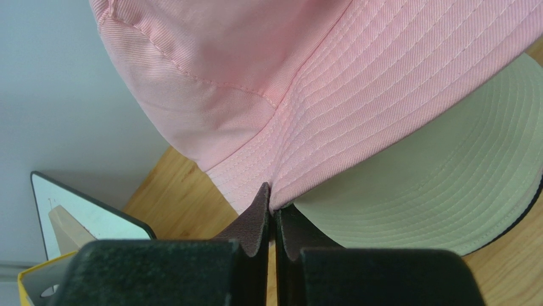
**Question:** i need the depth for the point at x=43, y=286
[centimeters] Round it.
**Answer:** around 38 centimeters

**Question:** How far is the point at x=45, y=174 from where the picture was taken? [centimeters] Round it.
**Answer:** around 56 centimeters

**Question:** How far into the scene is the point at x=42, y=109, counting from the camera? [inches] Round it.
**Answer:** around 20 inches

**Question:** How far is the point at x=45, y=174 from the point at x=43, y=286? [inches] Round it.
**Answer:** around 11 inches

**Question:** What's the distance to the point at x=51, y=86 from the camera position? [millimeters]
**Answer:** around 489 millimeters

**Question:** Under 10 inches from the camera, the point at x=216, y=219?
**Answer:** no

